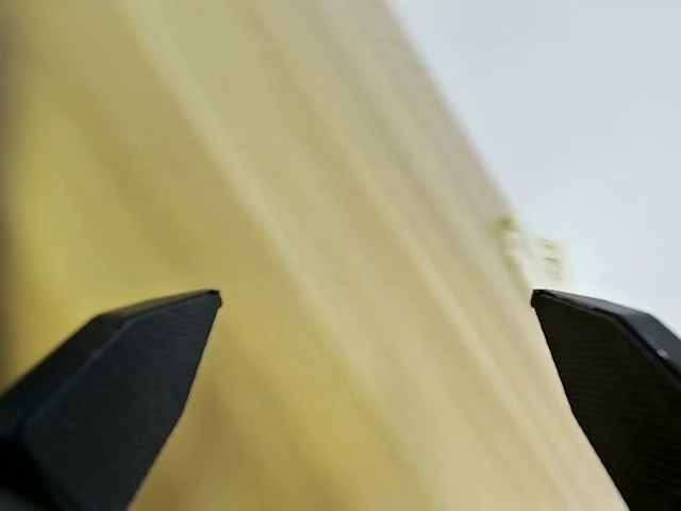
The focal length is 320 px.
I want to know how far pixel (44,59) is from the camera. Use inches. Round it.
5 in

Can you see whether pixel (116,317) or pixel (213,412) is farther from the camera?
pixel (213,412)

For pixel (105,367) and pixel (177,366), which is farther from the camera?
pixel (177,366)

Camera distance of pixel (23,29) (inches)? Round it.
5 in

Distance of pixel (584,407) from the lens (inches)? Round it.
3 in

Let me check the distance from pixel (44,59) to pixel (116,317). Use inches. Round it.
6 in

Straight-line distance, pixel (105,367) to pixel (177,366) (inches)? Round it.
1 in

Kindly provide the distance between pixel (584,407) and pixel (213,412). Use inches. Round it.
4 in

